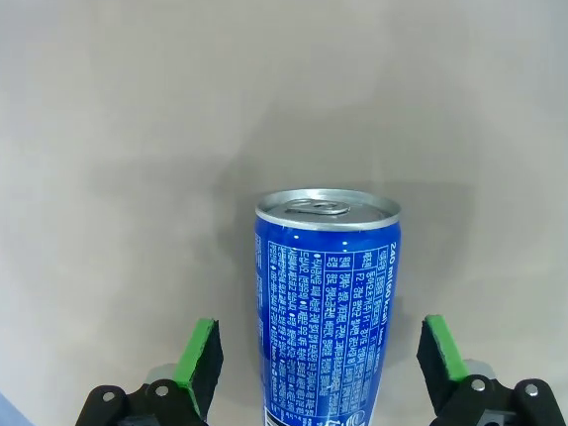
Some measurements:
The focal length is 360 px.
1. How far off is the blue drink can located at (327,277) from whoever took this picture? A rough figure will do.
It's roughly 11 cm from the lens.
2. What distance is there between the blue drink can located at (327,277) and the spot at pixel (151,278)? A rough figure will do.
It's about 10 cm.
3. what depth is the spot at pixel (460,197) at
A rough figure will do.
It's roughly 14 cm from the lens.
